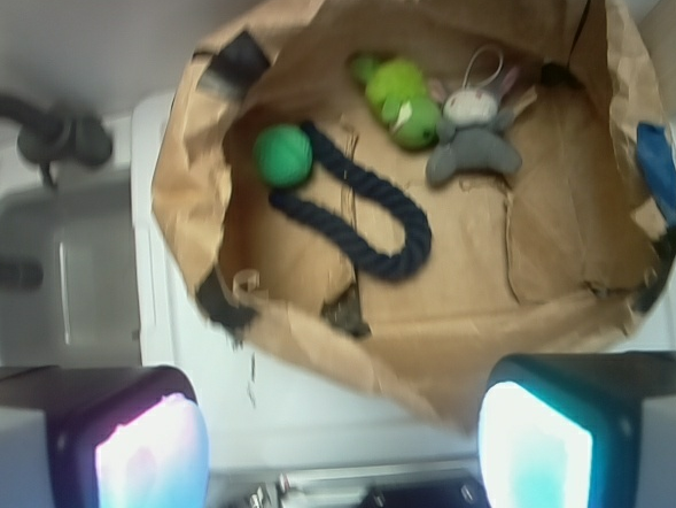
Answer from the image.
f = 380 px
the surface at [21, 301] camera depth	0.33 meters
the surface at [558, 116] camera distance	0.26 meters
the surface at [21, 301] ↔ the surface at [328, 486] distance	0.32 meters
the surface at [242, 401] distance from the surface at [558, 116]	0.31 meters
